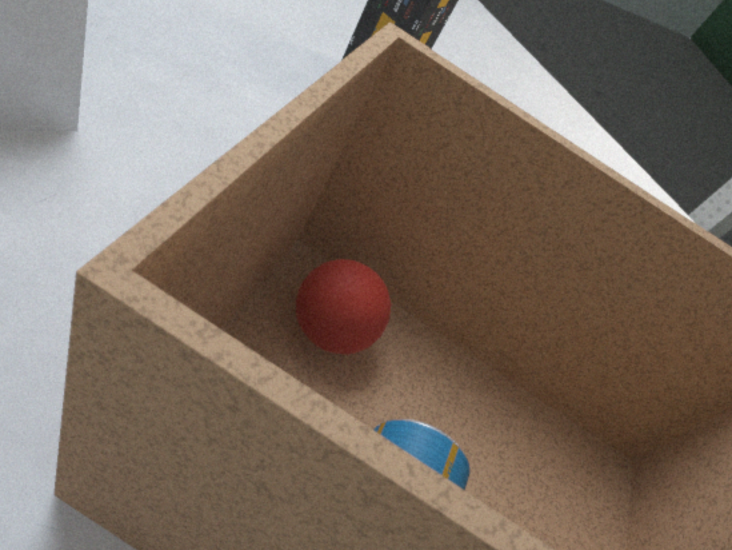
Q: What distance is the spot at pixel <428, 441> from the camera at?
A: 15.3 inches
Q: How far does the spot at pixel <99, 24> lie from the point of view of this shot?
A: 25.0 inches
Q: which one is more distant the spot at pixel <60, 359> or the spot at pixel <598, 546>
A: the spot at pixel <598, 546>
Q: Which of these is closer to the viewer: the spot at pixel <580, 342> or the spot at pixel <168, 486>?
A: the spot at pixel <168, 486>
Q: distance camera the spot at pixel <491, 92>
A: 16.1 inches
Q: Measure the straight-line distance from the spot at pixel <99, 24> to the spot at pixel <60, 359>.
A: 16.1 inches
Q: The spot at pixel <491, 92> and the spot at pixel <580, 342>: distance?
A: 8.8 inches
